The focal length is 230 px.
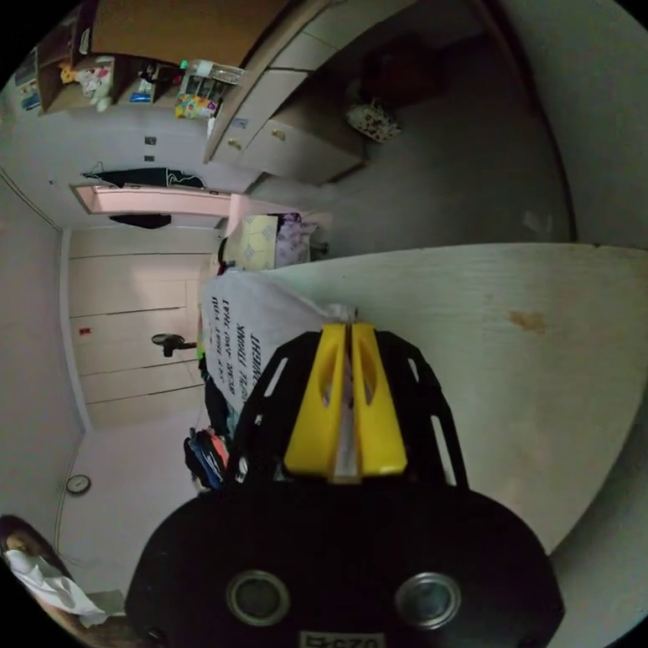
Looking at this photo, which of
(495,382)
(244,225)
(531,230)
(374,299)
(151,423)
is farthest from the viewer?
(151,423)

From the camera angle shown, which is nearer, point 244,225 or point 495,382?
point 495,382

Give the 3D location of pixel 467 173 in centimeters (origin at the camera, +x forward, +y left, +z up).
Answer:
(68.3, -53.9, 58.8)

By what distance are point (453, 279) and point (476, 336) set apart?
4.3 centimetres

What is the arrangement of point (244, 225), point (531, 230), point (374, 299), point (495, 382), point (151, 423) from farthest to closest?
point (151, 423)
point (244, 225)
point (531, 230)
point (374, 299)
point (495, 382)

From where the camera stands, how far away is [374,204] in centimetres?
106.0

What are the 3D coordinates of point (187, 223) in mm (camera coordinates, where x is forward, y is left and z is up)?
(2885, 1984, 1421)

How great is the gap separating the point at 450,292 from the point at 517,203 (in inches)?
31.71

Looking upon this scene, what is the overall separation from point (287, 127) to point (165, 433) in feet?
13.53

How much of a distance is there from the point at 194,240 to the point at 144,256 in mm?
793

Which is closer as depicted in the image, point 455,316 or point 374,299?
point 455,316

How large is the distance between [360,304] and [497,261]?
12.8 centimetres

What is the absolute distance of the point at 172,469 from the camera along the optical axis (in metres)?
2.72

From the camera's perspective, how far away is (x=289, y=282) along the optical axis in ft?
1.07

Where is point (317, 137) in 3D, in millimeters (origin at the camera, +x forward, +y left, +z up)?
(809, 48, 785)

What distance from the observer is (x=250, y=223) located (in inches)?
42.65

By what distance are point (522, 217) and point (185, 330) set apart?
4019mm

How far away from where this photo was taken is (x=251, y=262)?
1083mm

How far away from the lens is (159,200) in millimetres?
2300

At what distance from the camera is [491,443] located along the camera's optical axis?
12.8 cm

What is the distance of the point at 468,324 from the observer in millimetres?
141

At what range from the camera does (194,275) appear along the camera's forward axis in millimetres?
3286

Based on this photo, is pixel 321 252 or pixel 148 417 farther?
pixel 148 417
